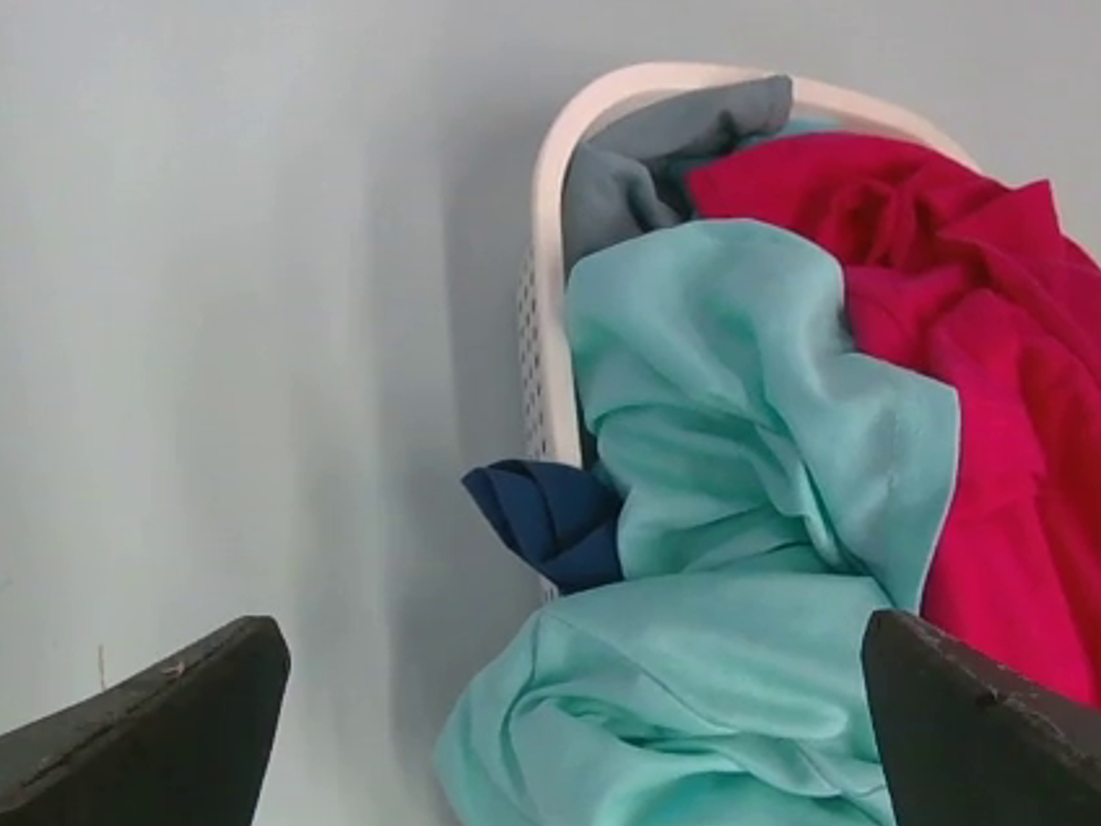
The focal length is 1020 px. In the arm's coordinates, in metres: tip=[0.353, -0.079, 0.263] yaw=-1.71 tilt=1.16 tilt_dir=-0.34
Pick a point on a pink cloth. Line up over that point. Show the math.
Pink cloth: pixel (1058, 577)
Spot straight below the gripper: (300, 719)
Error right in the picture ~ 0.198 m
Error up in the picture ~ 0.037 m
Picture right, in the arm's axes = (cos(yaw), sin(yaw)) = (cos(-1.71), sin(-1.71)) = (-0.139, -0.990)
Picture up, in the arm's axes = (-sin(yaw), cos(yaw)) = (0.990, -0.139)
Move = error right * picture right + error up * picture up = 0.198 * (-0.139, -0.990) + 0.037 * (0.990, -0.139) = (0.009, -0.201) m
New position = tip + move = (0.353, -0.079) + (0.009, -0.201) = (0.362, -0.280) m
Distance to move = sqrt(0.009**2 + (-0.201)**2) = 0.201 m
Lined up before the move (within 0.02 m)? 0.201 >= 0.02, so no
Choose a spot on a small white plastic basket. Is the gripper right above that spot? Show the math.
Small white plastic basket: pixel (632, 87)
Spot straight below the gripper: (300, 719)
Error right in the picture ~ 0.093 m
Error up in the picture ~ 0.229 m
Picture right, in the arm's axes = (cos(yaw), sin(yaw)) = (cos(-1.71), sin(-1.71)) = (-0.139, -0.990)
Picture up, in the arm's axes = (-sin(yaw), cos(yaw)) = (0.990, -0.139)
Move = error right * picture right + error up * picture up = 0.093 * (-0.139, -0.990) + 0.229 * (0.990, -0.139) = (0.214, -0.124) m
New position = tip + move = (0.353, -0.079) + (0.214, -0.124) = (0.567, -0.203) m
Distance to move = sqrt(0.214**2 + (-0.124)**2) = 0.247 m
Lined up (within 0.02 m)? 0.247 >= 0.02, so no
